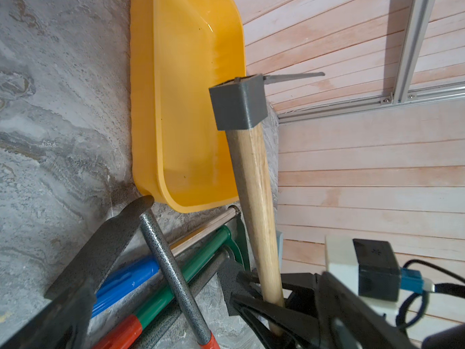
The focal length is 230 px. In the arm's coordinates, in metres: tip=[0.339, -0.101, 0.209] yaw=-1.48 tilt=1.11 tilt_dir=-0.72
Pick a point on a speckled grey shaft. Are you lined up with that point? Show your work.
Speckled grey shaft: at (159, 246)
Where the gripper would land if lowered straight down: (25, 240)
Offset right in the picture ≈ 0.122 m
Offset up in the picture ≈ -0.017 m
Picture right, in the arm's axes = (cos(yaw), sin(yaw)) = (cos(-1.48), sin(-1.48)) = (0.091, -0.996)
Picture up, in the arm's axes = (-sin(yaw), cos(yaw)) = (0.996, 0.091)
Move = offset right × picture right + offset up × picture up = 0.122 × (0.091, -0.996) + (-0.017) × (0.996, 0.091) = (-0.006, -0.123) m
Target = tip + move = (0.339, -0.101) + (-0.006, -0.123) = (0.333, -0.224) m
Length of the move = √((-0.006)² + (-0.123)²) = 0.123 m
Lined up (within 0.02 m)? 0.123 ≥ 0.02, so no
